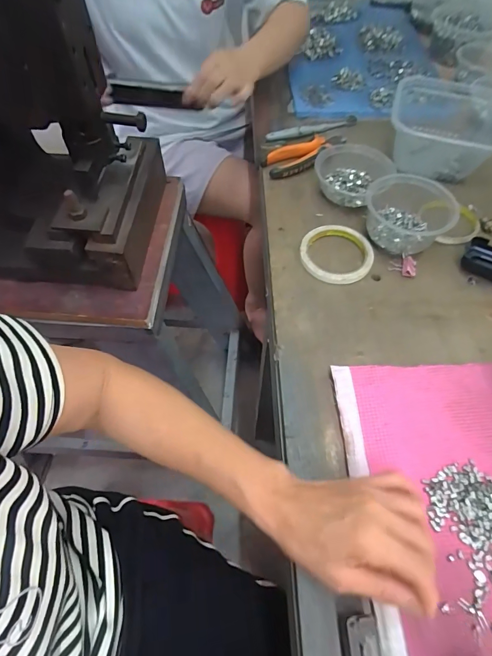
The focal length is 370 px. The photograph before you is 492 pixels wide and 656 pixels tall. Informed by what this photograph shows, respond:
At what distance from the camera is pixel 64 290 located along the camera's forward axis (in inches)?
20.35

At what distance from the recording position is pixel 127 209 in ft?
1.55

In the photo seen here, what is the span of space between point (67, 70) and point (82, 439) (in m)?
0.78

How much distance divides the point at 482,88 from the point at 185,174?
0.57m

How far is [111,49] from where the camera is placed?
2.234ft

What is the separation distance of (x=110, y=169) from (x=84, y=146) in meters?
0.05

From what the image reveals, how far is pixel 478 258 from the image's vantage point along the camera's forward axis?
0.50 meters

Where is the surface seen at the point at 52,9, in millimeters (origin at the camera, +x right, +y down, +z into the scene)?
(-168, -277, 324)

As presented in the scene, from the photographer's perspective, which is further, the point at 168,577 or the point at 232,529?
the point at 232,529

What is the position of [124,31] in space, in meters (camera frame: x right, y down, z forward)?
(-0.215, -0.527, 0.663)

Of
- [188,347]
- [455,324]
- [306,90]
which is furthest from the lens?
[188,347]

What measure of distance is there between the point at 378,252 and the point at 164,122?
0.56 m

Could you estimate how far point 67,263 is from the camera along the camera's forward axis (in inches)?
19.04

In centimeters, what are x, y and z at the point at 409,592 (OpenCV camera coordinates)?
(11.7, 18.9, 26.7)

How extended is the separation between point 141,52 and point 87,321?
560 mm

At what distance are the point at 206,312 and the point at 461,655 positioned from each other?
2.692ft

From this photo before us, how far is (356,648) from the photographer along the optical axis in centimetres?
27.5

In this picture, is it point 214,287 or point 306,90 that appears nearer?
point 306,90

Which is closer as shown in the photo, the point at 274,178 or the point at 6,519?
the point at 6,519

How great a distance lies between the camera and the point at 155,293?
516mm

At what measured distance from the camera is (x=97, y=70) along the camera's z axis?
396mm

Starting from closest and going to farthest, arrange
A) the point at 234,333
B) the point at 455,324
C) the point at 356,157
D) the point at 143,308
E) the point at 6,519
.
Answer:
the point at 6,519
the point at 455,324
the point at 143,308
the point at 356,157
the point at 234,333

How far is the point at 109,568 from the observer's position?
1.281 ft
